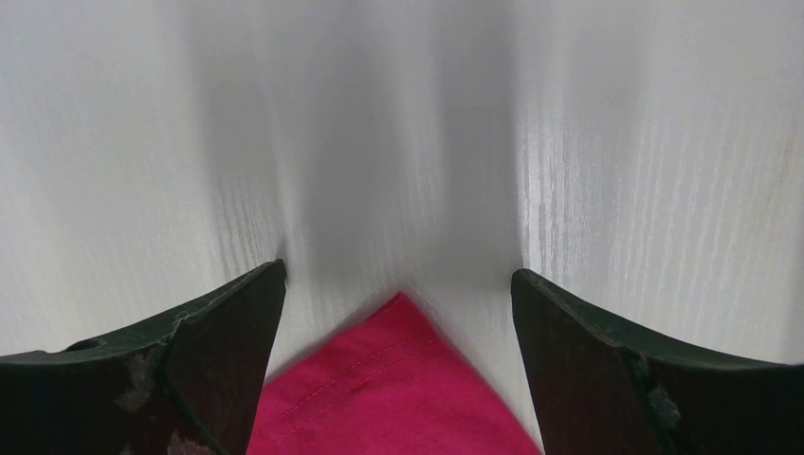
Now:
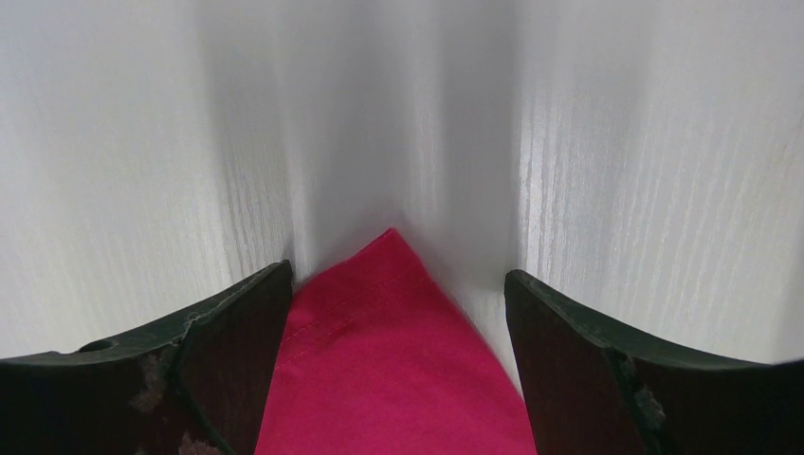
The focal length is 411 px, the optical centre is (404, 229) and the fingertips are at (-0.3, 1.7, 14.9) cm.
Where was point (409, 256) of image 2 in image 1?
[418, 319]
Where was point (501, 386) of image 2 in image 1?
[513, 433]
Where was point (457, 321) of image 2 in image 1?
[469, 376]
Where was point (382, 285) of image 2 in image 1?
[394, 346]
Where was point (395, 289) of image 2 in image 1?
[407, 349]
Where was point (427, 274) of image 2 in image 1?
[437, 336]
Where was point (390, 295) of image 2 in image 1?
[402, 355]
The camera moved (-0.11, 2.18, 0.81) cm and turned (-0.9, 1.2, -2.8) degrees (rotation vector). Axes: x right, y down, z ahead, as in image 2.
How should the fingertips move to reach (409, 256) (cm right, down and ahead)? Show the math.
Same point in image 1: (418, 319)
Lens distortion: small
Corrected for the turn = (418, 319) rotated by (0.9, -1.2, 2.8) degrees = (405, 313)
Disparity in y = 313 - 256 = 57 px
Pixels from centre = 313 - 229 = 84 px
Depth = (focal length * move down - pixels from centre * move ahead) / disparity = (411 * 2.18 - 84 * 0.81) / 57 = (895.98 - 68.04) / 57 = 827.94 / 57 = 14.5 cm
Right of the camera = (x - centre x) * depth / focal length = (409 - 404) * 14.5 / 411 = 0.2 cm
Down from the camera = (y - centre y) * depth / focal length = (256 - 229) * 14.5 / 411 = 1.0 cm
Offset = (right, down, depth) - fingertips = (0.2, 1.0, 14.5) - (-0.3, 1.7, 14.9) = (0.5, -0.7, -0.4) cm
Would the fingertips close on that exact spot? yes
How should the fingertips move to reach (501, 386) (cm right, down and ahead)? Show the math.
Same point in image 1: (513, 433)
Lens distortion: small
Corrected for the turn = (513, 433) rotated by (0.9, -1.2, 2.8) degrees = (493, 429)
Disparity in y = 429 - 386 = 43 px
Pixels from centre = 429 - 229 = 200 px
Depth = (focal length * move down - pixels from centre * move ahead) / disparity = (411 * 2.18 - 200 * 0.81) / 43 = (895.98 - 162) / 43 = 733.98 / 43 = 17.1 cm
Right of the camera = (x - centre x) * depth / focal length = (501 - 404) * 17.1 / 411 = 4.0 cm
Down from the camera = (y - centre y) * depth / focal length = (386 - 229) * 17.1 / 411 = 6.5 cm
Offset = (right, down, depth) - fingertips = (4.0, 6.5, 17.1) - (-0.3, 1.7, 14.9) = (4.3, 4.8, 2.2) cm
Would the fingertips close on that exact spot? no
